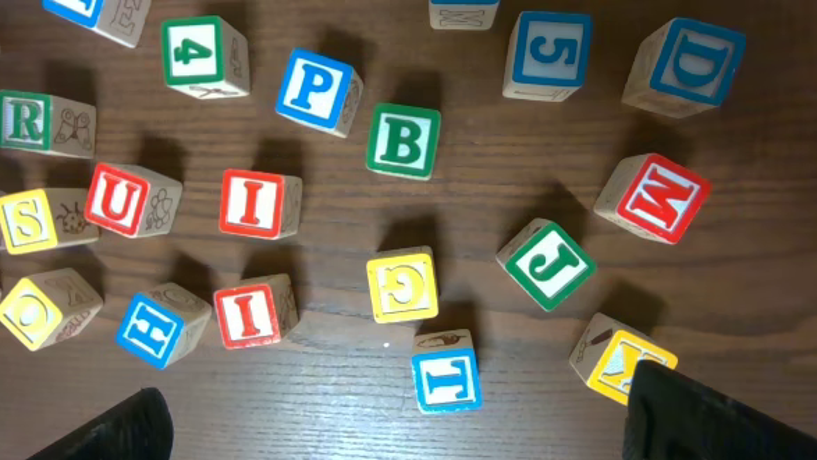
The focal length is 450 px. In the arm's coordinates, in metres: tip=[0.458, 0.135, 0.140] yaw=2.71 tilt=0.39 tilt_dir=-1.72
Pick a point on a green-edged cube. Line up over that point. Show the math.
Green-edged cube: at (404, 141)
Spot straight below the gripper: (414, 310)
Error right in the picture ≈ -0.006 m
Error up in the picture ≈ 0.077 m
Picture right, in the arm's axes = (cos(yaw), sin(yaw)) = (cos(2.71), sin(2.71)) = (-0.908, 0.418)
Picture up, in the arm's axes = (-sin(yaw), cos(yaw)) = (-0.418, -0.908)
Move = error right × picture right + error up × picture up = -0.006 × (-0.908, 0.418) + 0.077 × (-0.418, -0.908) = (-0.027, -0.072) m
Goal = tip + move = (0.458, 0.135) + (-0.027, -0.072) = (0.431, 0.063) m
Length of the move = √((-0.027)² + (-0.072)²) = 0.077 m
Lined up already (within 0.02 m)? 0.077 ≥ 0.02, so no
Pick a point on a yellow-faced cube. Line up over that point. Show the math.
Yellow-faced cube: at (400, 269)
Spot straight below the gripper: (414, 310)
Error right in the picture ≈ -0.007 m
Error up in the picture ≈ 0.019 m
Picture right, in the arm's axes = (cos(yaw), sin(yaw)) = (cos(2.71), sin(2.71)) = (-0.908, 0.418)
Picture up, in the arm's axes = (-sin(yaw), cos(yaw)) = (-0.418, -0.908)
Move = error right × picture right + error up × picture up = -0.007 × (-0.908, 0.418) + 0.019 × (-0.418, -0.908) = (-0.002, -0.020) m
Goal = tip + move = (0.458, 0.135) + (-0.002, -0.020) = (0.456, 0.115) m
Length of the move = √((-0.002)² + (-0.020)²) = 0.02010 m
Lined up already (within 0.02 m)? 0.02010 ≥ 0.02, so no
